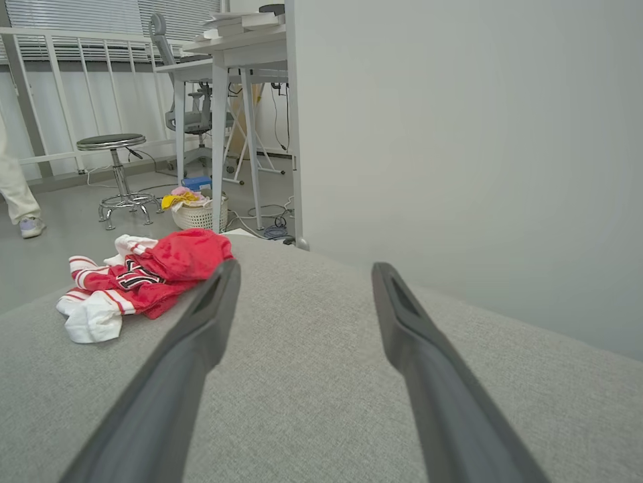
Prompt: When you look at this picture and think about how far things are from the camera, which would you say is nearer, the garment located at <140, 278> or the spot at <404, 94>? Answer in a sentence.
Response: The closer one is the garment located at <140, 278>.

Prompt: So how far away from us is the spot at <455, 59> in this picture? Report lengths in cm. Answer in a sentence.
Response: The depth is 51.3 centimeters.

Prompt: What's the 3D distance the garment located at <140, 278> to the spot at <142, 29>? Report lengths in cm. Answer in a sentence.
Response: They're about 320.0 centimeters apart.

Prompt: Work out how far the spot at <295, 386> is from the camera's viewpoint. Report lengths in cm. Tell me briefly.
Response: Looks like 27.2 centimeters.

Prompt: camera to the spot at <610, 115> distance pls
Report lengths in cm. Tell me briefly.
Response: 42.7 centimeters.

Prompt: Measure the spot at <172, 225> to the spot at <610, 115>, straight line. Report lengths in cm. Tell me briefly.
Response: About 170.9 centimeters, straight-line.

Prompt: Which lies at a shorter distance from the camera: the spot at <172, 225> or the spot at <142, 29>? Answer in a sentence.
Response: The spot at <172, 225> is closest.

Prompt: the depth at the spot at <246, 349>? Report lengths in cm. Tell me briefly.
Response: Depth: 31.0 centimeters.

